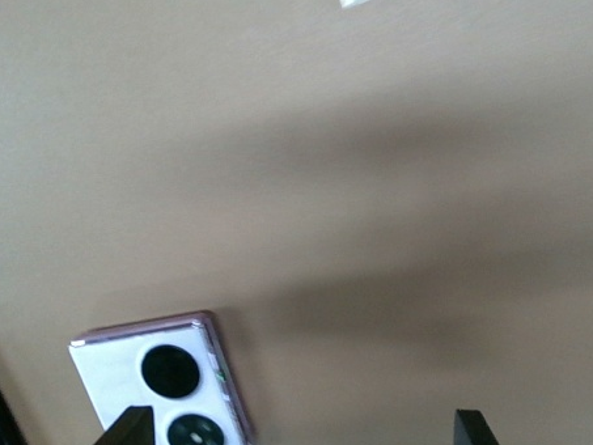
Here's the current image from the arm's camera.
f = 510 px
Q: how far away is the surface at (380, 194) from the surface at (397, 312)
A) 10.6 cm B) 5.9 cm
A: B)
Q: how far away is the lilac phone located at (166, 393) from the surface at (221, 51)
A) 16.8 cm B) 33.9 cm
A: A)
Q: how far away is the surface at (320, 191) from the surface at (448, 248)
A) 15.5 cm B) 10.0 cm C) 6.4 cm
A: C)
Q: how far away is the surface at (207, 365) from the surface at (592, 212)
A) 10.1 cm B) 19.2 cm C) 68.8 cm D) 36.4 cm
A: B)
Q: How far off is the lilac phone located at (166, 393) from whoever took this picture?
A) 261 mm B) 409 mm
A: A)
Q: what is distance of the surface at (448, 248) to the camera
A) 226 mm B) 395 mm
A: A)
